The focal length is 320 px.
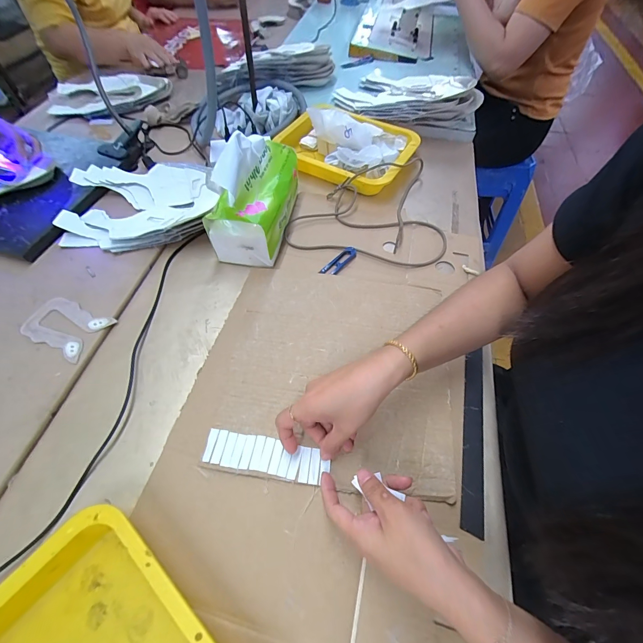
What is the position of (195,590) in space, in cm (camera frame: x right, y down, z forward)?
(-11.7, 25.0, 29.5)

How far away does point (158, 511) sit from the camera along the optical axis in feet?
1.083

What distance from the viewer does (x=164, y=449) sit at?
0.365 meters

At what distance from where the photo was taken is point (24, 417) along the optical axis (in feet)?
1.238

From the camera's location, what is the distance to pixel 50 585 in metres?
0.294

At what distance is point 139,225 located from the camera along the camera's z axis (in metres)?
0.523

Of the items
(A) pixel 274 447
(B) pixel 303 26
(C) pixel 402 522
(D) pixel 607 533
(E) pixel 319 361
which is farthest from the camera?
(B) pixel 303 26

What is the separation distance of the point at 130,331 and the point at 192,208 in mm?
229

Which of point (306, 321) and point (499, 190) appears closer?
point (306, 321)

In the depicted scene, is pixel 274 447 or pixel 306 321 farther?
pixel 306 321

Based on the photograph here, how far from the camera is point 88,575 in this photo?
302 millimetres

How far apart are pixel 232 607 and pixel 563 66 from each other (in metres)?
1.261

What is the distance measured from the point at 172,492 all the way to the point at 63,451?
142mm

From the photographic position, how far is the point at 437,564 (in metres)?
0.234

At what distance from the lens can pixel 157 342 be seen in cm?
43.6

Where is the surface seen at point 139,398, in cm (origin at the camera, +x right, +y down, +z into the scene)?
(-22.8, 9.6, 39.6)

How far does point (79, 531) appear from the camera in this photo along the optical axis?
11.40 inches

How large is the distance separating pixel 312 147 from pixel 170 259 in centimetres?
37.8

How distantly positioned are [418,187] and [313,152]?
0.231 metres

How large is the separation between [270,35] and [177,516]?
130.6 cm

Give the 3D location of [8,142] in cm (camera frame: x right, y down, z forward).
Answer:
(-56.2, -32.2, 57.1)

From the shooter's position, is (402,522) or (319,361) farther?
(319,361)

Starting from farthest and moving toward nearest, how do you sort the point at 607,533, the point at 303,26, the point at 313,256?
the point at 303,26
the point at 313,256
the point at 607,533
